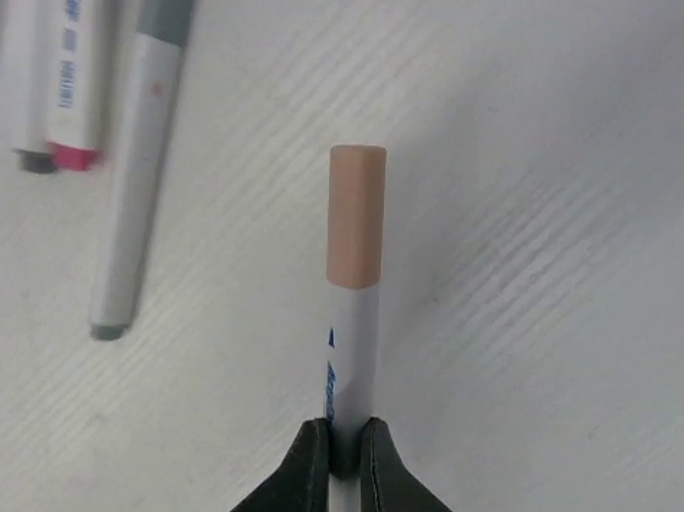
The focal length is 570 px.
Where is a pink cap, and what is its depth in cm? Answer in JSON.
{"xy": [68, 157], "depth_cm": 17.0}
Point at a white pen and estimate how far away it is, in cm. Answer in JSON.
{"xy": [163, 25], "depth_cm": 15.8}
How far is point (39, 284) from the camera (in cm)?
18.7
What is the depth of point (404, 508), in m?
0.089
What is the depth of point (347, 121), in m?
0.164
